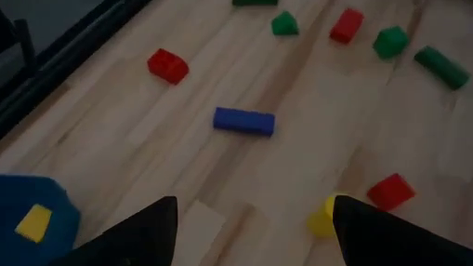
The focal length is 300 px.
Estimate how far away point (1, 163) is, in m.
0.357
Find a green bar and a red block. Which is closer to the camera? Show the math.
Green bar: pixel (429, 58), depth: about 42.8 cm
Red block: pixel (390, 192), depth: about 31.6 cm
Comparison: 31.6 < 42.8
Answer: red block
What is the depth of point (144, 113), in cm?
39.3
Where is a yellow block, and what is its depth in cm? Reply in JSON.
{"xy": [31, 229], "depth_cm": 27.4}
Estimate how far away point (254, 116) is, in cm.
37.3
